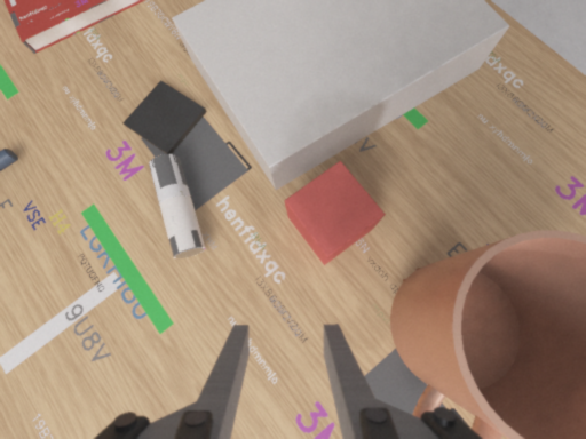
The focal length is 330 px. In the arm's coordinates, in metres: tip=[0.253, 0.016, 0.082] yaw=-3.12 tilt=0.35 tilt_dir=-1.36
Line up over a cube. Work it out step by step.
Cube: at (333, 212)
Spot straight below the gripper: (295, 325)
Offset right in the image ≈ 0.024 m
Offset up in the image ≈ 0.064 m
Image right, in the arm's axes = (cos(yaw), sin(yaw)) = (cos(-3.12), sin(-3.12)) = (-1.000, -0.022)
Image up, in the arm's axes = (-sin(yaw), cos(yaw)) = (0.022, -1.000)
Move = offset right × image right + offset up × image up = 0.024 × (-1.000, -0.022) + 0.064 × (0.022, -1.000) = (-0.023, -0.065) m
Target = tip + move = (0.253, 0.016) + (-0.023, -0.065) = (0.230, -0.049) m
Distance to move = √((-0.023)² + (-0.065)²) = 0.069 m
Lined up already (within 0.02 m)? 0.069 ≥ 0.02, so no
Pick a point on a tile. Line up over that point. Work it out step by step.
Tile: at (165, 118)
Spot straight below the gripper: (295, 325)
Offset right in the image ≈ -0.098 m
Offset up in the image ≈ 0.152 m
Image right, in the arm's axes = (cos(yaw), sin(yaw)) = (cos(-3.12), sin(-3.12)) = (-1.000, -0.022)
Image up, in the arm's axes = (-sin(yaw), cos(yaw)) = (0.022, -1.000)
Move = offset right × image right + offset up × image up = -0.098 × (-1.000, -0.022) + 0.152 × (0.022, -1.000) = (0.101, -0.150) m
Target = tip + move = (0.253, 0.016) + (0.101, -0.150) = (0.354, -0.134) m
Distance to move = √(0.101² + (-0.150)²) = 0.181 m
Lined up already (within 0.02 m)? 0.181 ≥ 0.02, so no
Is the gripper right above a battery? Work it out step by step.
Battery: at (176, 206)
Spot straight below the gripper: (295, 325)
Offset right in the image ≈ -0.076 m
Offset up in the image ≈ 0.077 m
Image right, in the arm's axes = (cos(yaw), sin(yaw)) = (cos(-3.12), sin(-3.12)) = (-1.000, -0.022)
Image up, in the arm's axes = (-sin(yaw), cos(yaw)) = (0.022, -1.000)
Move = offset right × image right + offset up × image up = -0.076 × (-1.000, -0.022) + 0.077 × (0.022, -1.000) = (0.078, -0.075) m
Target = tip + move = (0.253, 0.016) + (0.078, -0.075) = (0.331, -0.059) m
Distance to move = √(0.078² + (-0.075)²) = 0.108 m
Lined up (within 0.02 m)? 0.108 ≥ 0.02, so no
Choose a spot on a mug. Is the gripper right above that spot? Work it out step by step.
Mug: at (501, 335)
Spot straight below the gripper: (295, 325)
Offset right in the image ≈ 0.127 m
Offset up in the image ≈ -0.006 m
Image right, in the arm's axes = (cos(yaw), sin(yaw)) = (cos(-3.12), sin(-3.12)) = (-1.000, -0.022)
Image up, in the arm's axes = (-sin(yaw), cos(yaw)) = (0.022, -1.000)
Move = offset right × image right + offset up × image up = 0.127 × (-1.000, -0.022) + (-0.006) × (0.022, -1.000) = (-0.127, 0.003) m
Target = tip + move = (0.253, 0.016) + (-0.127, 0.003) = (0.126, 0.019) m
Distance to move = √((-0.127)² + 0.003²) = 0.127 m
Lined up (within 0.02 m)? 0.127 ≥ 0.02, so no
